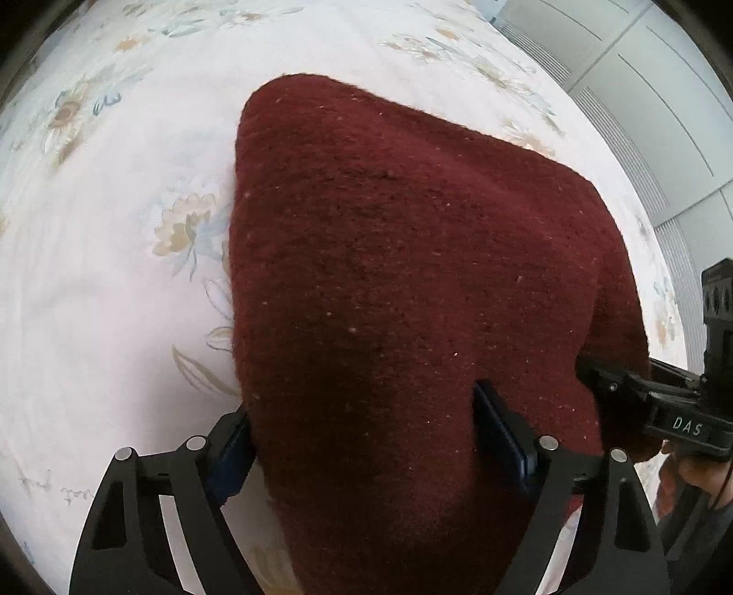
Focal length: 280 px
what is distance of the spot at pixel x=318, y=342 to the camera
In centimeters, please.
7.9
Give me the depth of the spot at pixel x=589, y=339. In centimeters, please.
13.1
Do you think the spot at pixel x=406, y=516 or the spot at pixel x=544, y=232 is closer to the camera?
spot at pixel x=406, y=516
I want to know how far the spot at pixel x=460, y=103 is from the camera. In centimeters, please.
20.3
